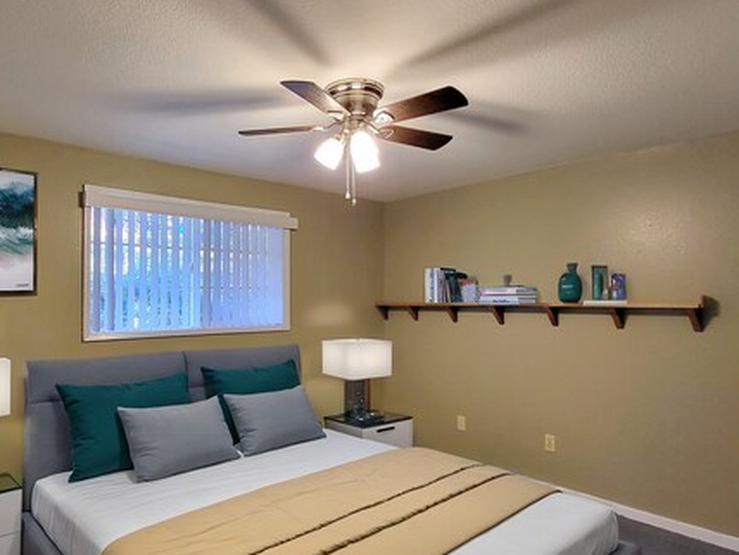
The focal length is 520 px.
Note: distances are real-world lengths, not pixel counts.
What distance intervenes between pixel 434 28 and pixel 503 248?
2645 millimetres

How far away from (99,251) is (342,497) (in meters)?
2.27

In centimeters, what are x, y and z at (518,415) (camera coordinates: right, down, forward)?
(117, 111, 426)

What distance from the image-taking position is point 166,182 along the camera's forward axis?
12.0 feet

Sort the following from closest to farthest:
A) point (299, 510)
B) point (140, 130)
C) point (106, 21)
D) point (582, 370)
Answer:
point (106, 21), point (299, 510), point (140, 130), point (582, 370)

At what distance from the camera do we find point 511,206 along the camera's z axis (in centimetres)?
437

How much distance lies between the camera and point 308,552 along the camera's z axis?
181 cm

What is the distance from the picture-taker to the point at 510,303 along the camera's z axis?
421 cm

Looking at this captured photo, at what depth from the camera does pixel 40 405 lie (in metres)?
2.82

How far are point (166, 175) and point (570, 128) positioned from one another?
2684 mm

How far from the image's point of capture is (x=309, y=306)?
4.56 m

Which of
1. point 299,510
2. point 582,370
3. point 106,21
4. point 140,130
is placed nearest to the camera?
point 106,21

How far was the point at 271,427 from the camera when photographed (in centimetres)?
322

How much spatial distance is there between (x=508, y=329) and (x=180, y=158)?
2866mm

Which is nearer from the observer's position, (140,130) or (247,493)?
(247,493)

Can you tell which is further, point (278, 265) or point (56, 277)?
point (278, 265)

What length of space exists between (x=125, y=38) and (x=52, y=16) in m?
0.26

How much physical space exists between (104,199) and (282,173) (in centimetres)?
136

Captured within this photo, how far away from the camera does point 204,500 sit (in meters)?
2.32

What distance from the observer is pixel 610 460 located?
381 centimetres

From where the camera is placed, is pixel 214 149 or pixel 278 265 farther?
pixel 278 265

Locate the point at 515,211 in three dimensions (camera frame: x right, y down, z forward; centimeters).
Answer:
(115, -52, 434)

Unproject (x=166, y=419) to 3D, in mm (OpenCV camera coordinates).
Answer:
(-1153, 802, 2794)
